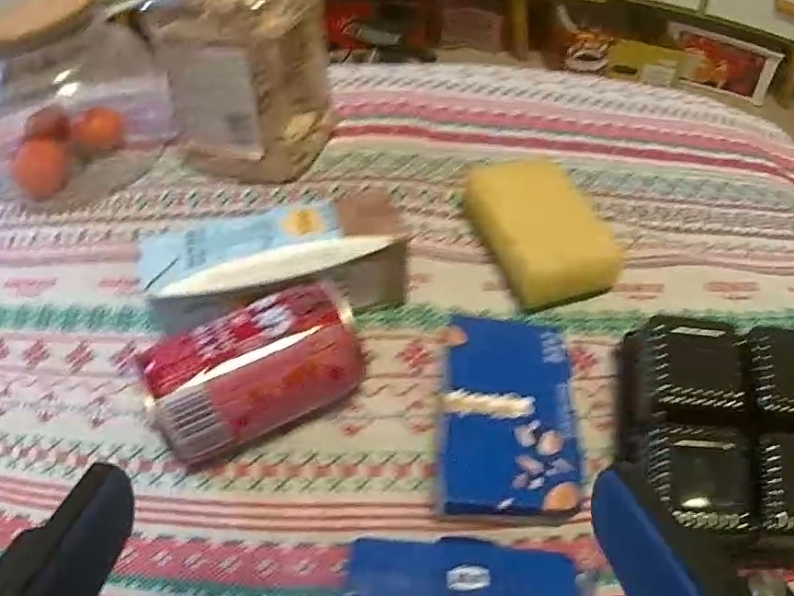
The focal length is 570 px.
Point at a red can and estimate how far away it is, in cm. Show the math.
Position in the image: (224, 383)
Endpoints: (150, 414), (353, 328)
Size in the image = sqrt((353 - 150)**2 + (414 - 328)**2) = 220 px
True size ~ 8.3 cm
Distance = focal length * true size / size in the image = 570 * 8.3 / 220 = 21.5 cm
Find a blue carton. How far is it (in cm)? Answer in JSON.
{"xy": [504, 433], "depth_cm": 21.4}
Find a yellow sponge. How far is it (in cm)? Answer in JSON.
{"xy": [556, 250], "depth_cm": 27.0}
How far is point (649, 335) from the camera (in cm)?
22.5
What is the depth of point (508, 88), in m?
0.416
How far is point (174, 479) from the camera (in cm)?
22.3
